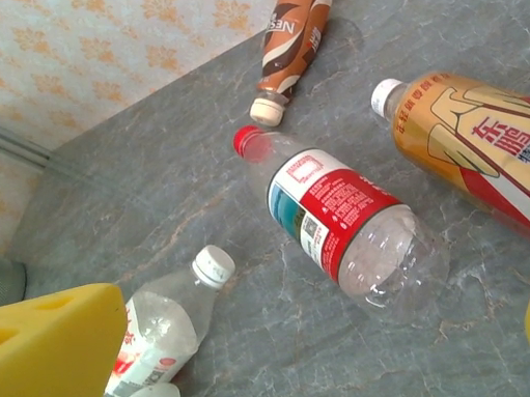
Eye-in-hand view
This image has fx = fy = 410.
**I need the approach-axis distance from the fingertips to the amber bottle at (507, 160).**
about 11.2 cm

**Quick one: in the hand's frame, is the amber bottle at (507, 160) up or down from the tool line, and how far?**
2.0 cm down

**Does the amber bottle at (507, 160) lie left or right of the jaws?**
right

